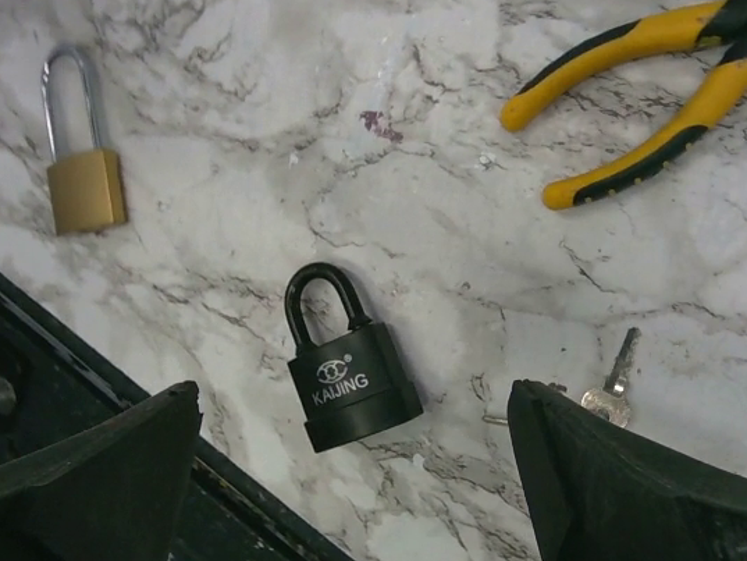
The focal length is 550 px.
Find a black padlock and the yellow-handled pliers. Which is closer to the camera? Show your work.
Black padlock: at (356, 391), depth ≈ 25.0 cm
Yellow-handled pliers: at (737, 20), depth ≈ 18.2 cm
Comparison: 18.2 < 25.0
Closer to the camera: yellow-handled pliers
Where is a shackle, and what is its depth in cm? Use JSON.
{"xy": [63, 50], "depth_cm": 34.1}
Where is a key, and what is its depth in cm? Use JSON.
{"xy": [607, 401], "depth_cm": 22.8}
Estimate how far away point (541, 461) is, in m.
0.123
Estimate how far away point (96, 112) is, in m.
0.337
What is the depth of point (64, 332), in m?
0.381
